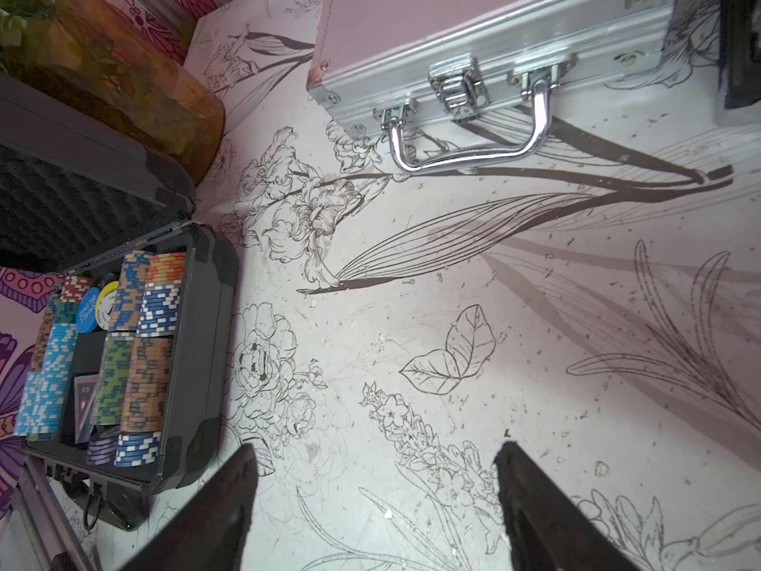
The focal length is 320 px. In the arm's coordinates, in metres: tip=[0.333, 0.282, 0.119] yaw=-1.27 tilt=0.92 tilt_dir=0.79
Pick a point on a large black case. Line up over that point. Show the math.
Large black case: pixel (49, 193)
Where the gripper would land: (476, 430)
Error right in the image ≈ -0.334 m
Error up in the image ≈ 0.176 m
Image right, in the arm's axes = (cos(yaw), sin(yaw)) = (cos(-1.27), sin(-1.27)) = (0.296, -0.955)
Image up, in the arm's axes = (-sin(yaw), cos(yaw)) = (0.955, 0.296)
Move = error right × image right + error up × image up = -0.334 × (0.296, -0.955) + 0.176 × (0.955, 0.296) = (0.069, 0.371) m
Target = tip + move = (0.333, 0.282) + (0.069, 0.371) = (0.402, 0.653) m
Length of the move = √(0.069² + 0.371²) = 0.377 m
Already lined up (within 0.02 m)? 0.377 ≥ 0.02, so no
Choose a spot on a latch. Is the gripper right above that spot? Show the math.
Latch: pixel (455, 78)
Where the gripper would land: (476, 430)
Error right in the image ≈ 0.016 m (measured in the arm's xy plane; from this camera angle, the point appears left of the landing spot)
Error up in the image ≈ 0.190 m
Image right, in the arm's axes = (cos(yaw), sin(yaw)) = (cos(-1.27), sin(-1.27)) = (0.296, -0.955)
Image up, in the arm's axes = (-sin(yaw), cos(yaw)) = (0.955, 0.296)
Move = error right × image right + error up × image up = 0.016 × (0.296, -0.955) + 0.190 × (0.955, 0.296) = (0.186, 0.041) m
Target = tip + move = (0.333, 0.282) + (0.186, 0.041) = (0.519, 0.323) m
Length of the move = √(0.186² + 0.041²) = 0.190 m
Lined up (within 0.02 m)? 0.190 ≥ 0.02, so no
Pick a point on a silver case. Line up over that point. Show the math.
Silver case: pixel (607, 34)
Where the gripper would land: (476, 430)
Error right in the image ≈ 0.092 m
Error up in the image ≈ 0.181 m
Image right, in the arm's axes = (cos(yaw), sin(yaw)) = (cos(-1.27), sin(-1.27)) = (0.296, -0.955)
Image up, in the arm's axes = (-sin(yaw), cos(yaw)) = (0.955, 0.296)
Move = error right × image right + error up × image up = 0.092 × (0.296, -0.955) + 0.181 × (0.955, 0.296) = (0.200, -0.034) m
Target = tip + move = (0.333, 0.282) + (0.200, -0.034) = (0.533, 0.248) m
Length of the move = √(0.200² + (-0.034)²) = 0.203 m
Already lined up (within 0.02 m)? 0.203 ≥ 0.02, so no
